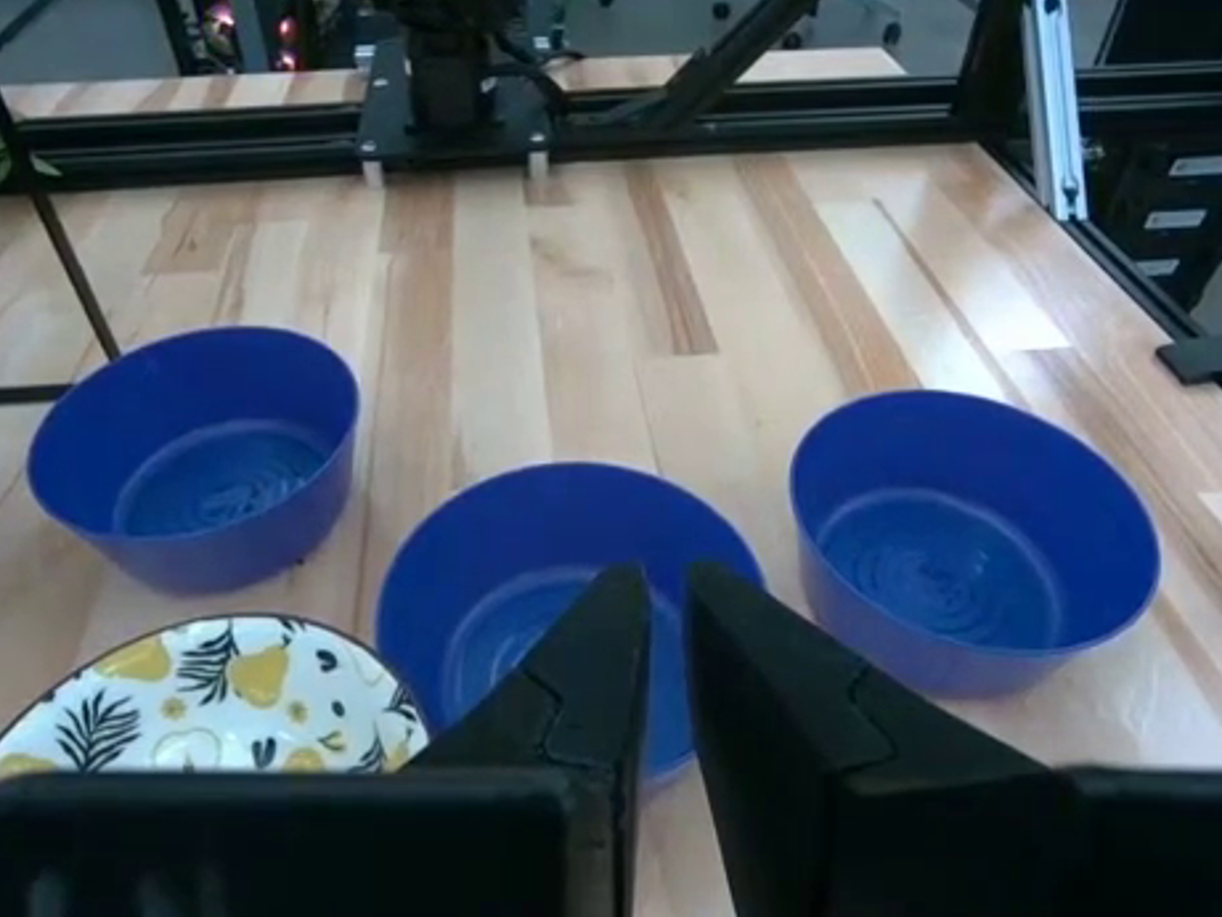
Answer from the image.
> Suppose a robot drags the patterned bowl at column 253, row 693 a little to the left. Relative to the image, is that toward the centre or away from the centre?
away from the centre
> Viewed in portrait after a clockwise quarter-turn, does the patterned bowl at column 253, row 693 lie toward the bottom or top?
top
